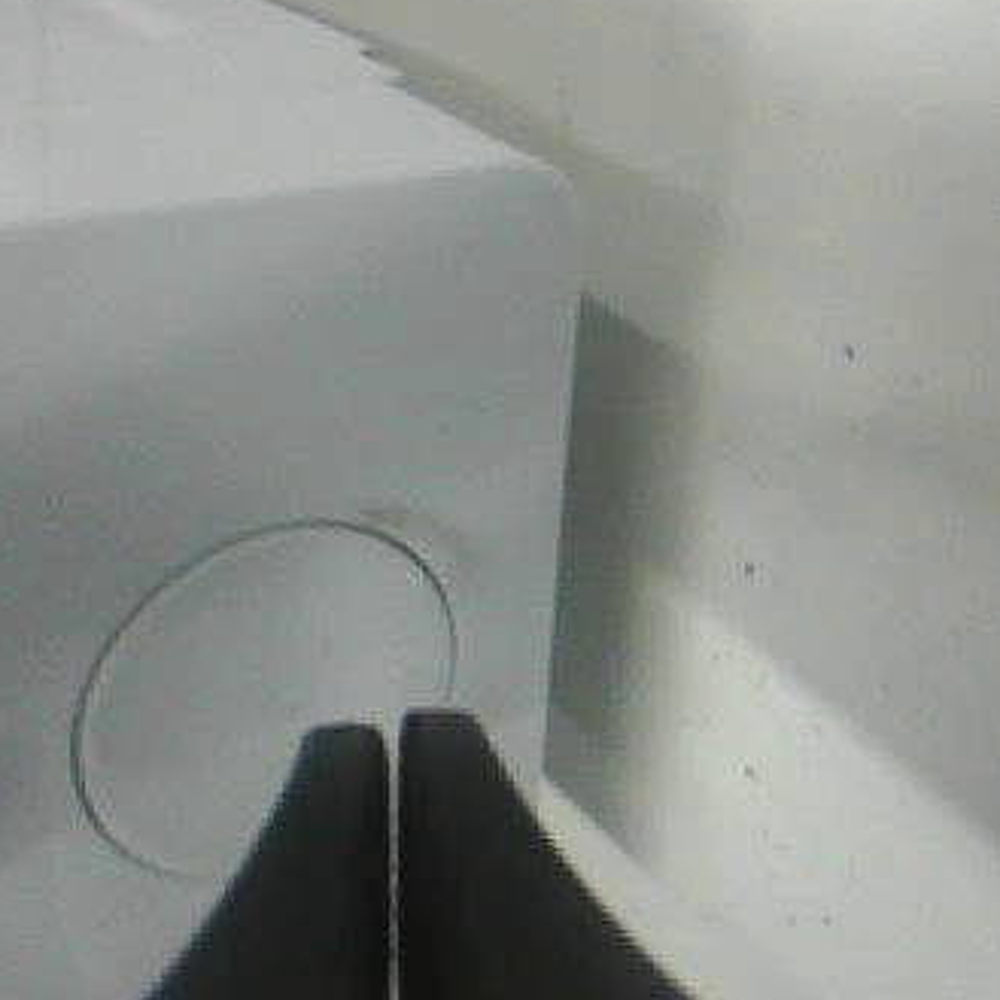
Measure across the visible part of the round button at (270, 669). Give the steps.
Physical size: about 3.5 cm
Endpoints: (87, 818), (415, 551)
Size in the image = sqrt((415 - 87)^2 + (818 - 551)^2) = 423 px
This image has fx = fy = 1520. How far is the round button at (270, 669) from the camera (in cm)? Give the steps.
Distance = focal length * physical size / size in the image = 1520 * 3.5 / 423 = 12.6 cm
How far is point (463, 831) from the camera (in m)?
0.096
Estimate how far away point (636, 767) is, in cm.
16.4
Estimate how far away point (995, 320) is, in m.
0.112
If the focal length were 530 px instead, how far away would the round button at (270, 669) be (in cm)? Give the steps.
Distance = focal length * physical size / size in the image = 530 * 3.5 / 423 = 4.4 cm
